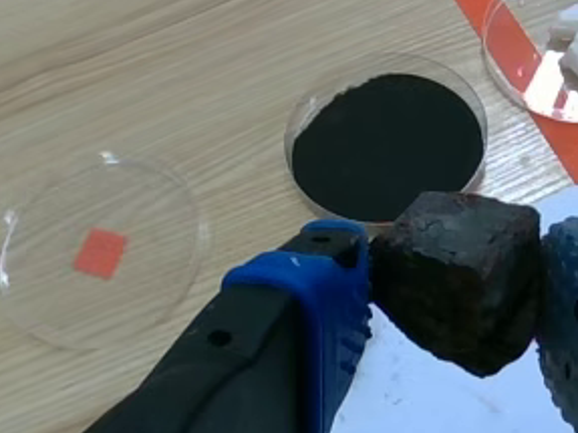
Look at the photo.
Prompt: If I'm looking through this camera, how far away is the point at 37,85?
Response: roughly 405 millimetres

Prompt: What's the camera-distance offset of the point at 377,9 beyond the point at 194,373?
Response: roughly 292 millimetres

Prompt: Estimate how far from the lens the point at 141,365 is.
Response: roughly 320 millimetres

Prompt: Looking at this photo, what's the depth of the point at 520,186?
Response: roughly 326 millimetres

Prompt: Can you measure the point at 520,186 to the point at 299,355?
Response: roughly 231 millimetres

Prompt: the camera and the point at 61,105 less than 170 millimetres apart?
Response: no

Prompt: How far is the point at 299,355 from me, looking through this camera?
Response: roughly 119 millimetres

Prompt: Let me check the distance from the point at 61,105 to the point at 37,85.
Response: roughly 20 millimetres

